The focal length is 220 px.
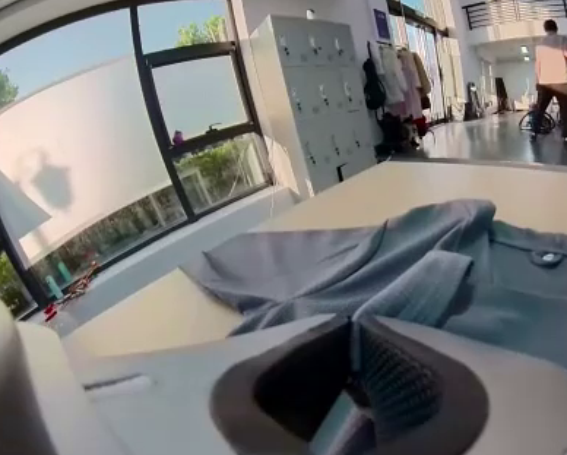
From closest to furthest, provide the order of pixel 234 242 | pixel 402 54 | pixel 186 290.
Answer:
pixel 186 290
pixel 234 242
pixel 402 54

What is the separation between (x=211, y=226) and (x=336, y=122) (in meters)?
1.439

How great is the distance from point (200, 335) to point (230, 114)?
88.95 inches

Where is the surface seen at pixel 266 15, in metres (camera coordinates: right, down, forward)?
(-0.322, -1.994, 1.642)

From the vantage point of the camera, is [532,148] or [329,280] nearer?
[329,280]

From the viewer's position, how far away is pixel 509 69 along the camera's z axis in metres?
2.731

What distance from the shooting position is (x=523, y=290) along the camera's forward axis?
11.2 cm

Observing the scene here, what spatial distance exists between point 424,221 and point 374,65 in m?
2.819

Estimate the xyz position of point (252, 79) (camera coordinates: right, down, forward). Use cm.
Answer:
(-37.9, -139.1, 192.1)

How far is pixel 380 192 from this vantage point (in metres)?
0.417

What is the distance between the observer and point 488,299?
12.3 cm

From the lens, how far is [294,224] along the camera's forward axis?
1.369 feet

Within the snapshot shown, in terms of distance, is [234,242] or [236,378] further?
[234,242]

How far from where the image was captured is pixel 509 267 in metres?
0.138

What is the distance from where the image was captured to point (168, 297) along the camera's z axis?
0.340 m

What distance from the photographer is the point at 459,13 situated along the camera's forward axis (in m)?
2.935

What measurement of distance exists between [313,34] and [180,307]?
2110 mm

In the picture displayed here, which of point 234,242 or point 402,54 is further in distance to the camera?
point 402,54

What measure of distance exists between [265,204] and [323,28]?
5.648 feet

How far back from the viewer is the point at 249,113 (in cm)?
213.6

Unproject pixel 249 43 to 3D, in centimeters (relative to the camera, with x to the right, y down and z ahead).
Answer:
(-42.7, -163.7, 168.7)

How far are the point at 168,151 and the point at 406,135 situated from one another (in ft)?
9.024

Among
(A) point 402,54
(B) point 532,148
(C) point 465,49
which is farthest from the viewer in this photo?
(C) point 465,49
